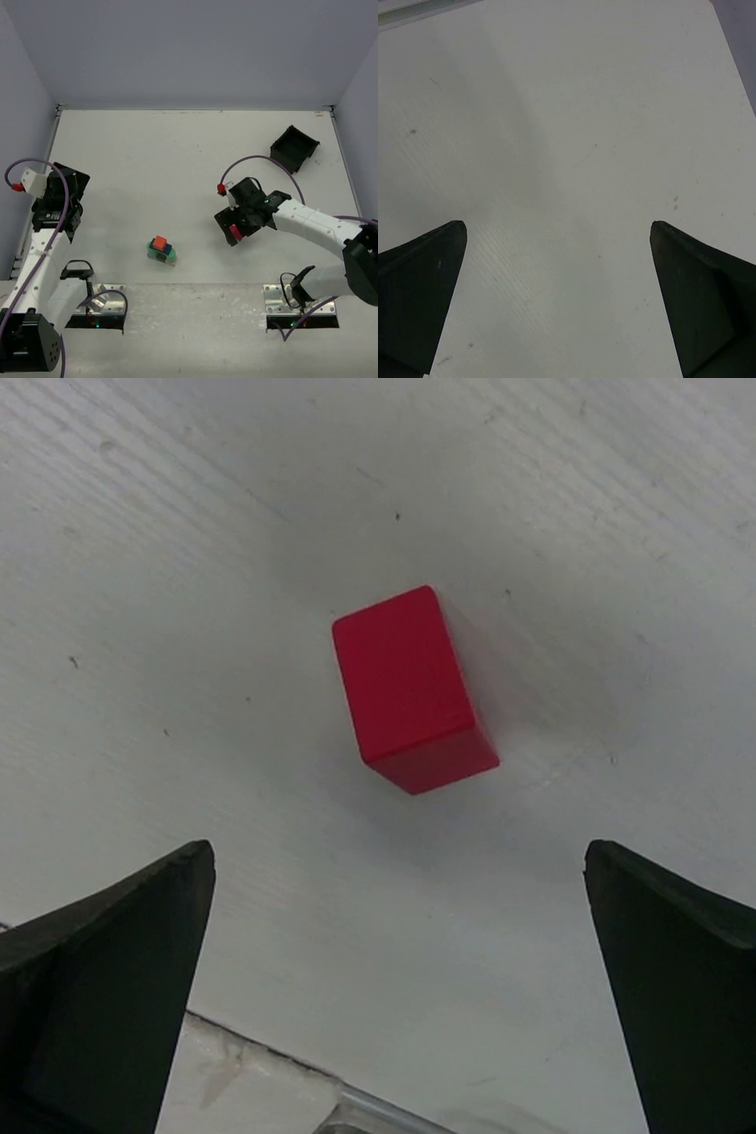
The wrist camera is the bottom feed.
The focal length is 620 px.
(1) Edge to edge, how wide is the single red wood block near [413, 690]? Report lengths in centimeters. Reply in plain English.
Solution: The single red wood block near [413, 690] measures 2.9 cm across.
(2) Find the distance between the single red wood block near [413, 690] and the camera. Report lengths in centimeters. Reply in plain English.
Solution: The distance from the camera to the single red wood block near [413, 690] is 15.0 cm.
(3) how long the single red wood block near [413, 690] in real life
Report lengths in centimeters. Reply in plain English.
Solution: Lengthwise, the single red wood block near [413, 690] comes in at around 5.4 cm.
